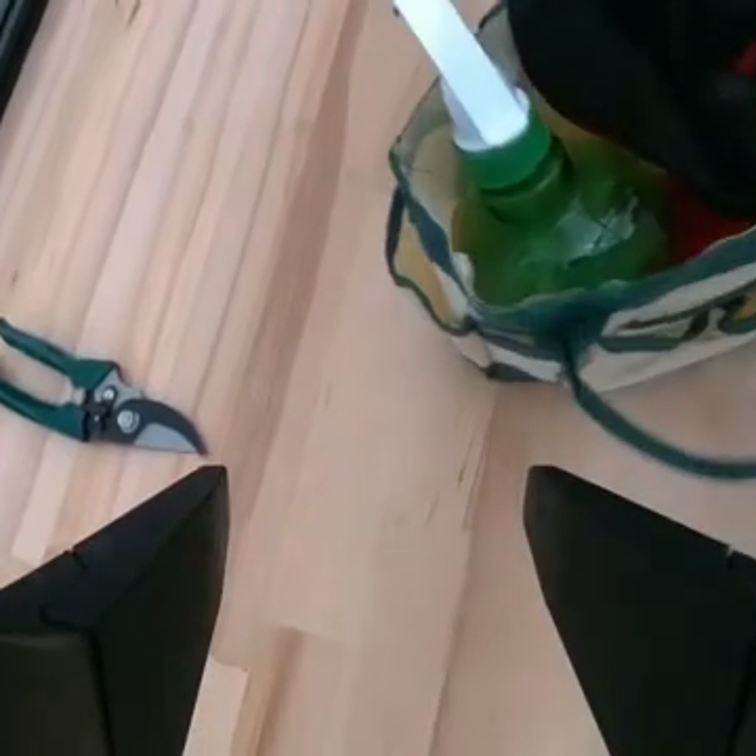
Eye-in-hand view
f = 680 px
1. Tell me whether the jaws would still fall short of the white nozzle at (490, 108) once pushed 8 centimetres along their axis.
yes
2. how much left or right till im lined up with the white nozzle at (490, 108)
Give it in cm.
right by 4.0 centimetres
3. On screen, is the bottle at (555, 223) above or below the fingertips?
above
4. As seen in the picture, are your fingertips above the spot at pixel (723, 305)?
no
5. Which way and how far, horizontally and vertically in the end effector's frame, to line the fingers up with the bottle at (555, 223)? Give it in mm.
right by 76 millimetres, then up by 26 millimetres
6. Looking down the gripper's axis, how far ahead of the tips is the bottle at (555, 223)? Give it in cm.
15.9 centimetres
